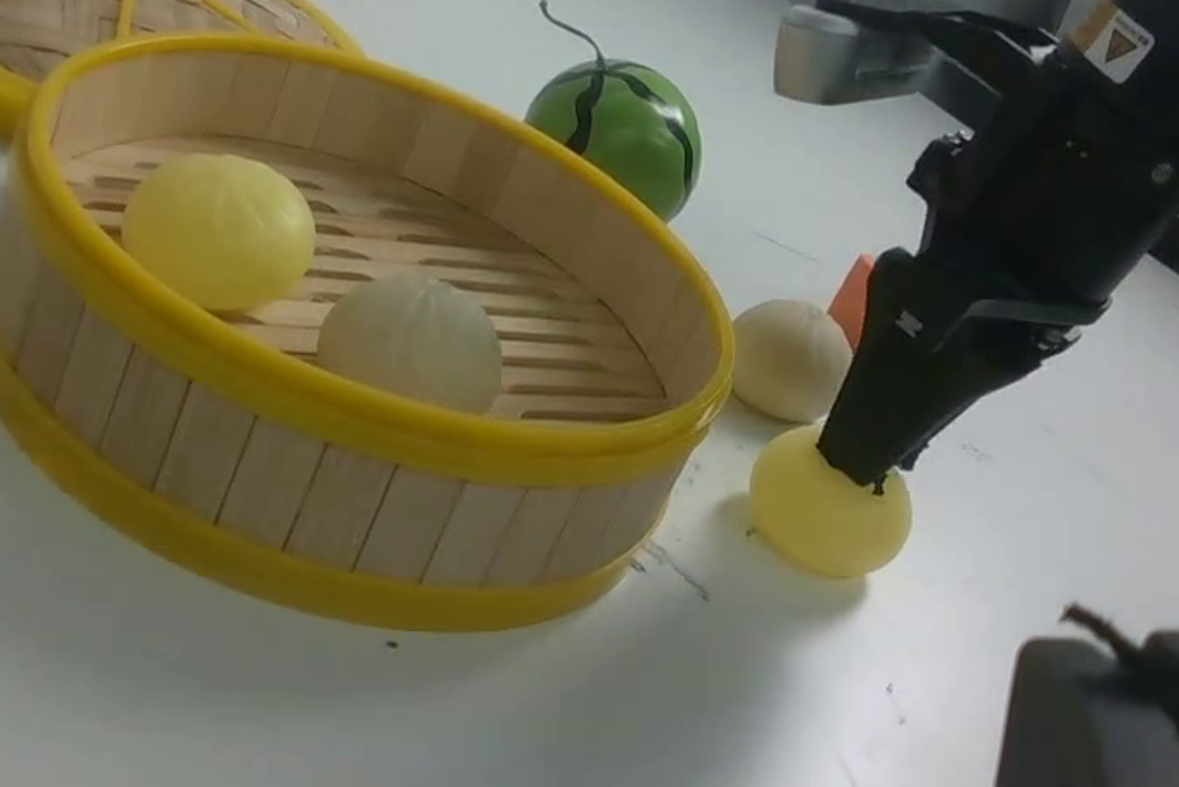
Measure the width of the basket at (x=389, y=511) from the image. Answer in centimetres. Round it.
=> 20 centimetres
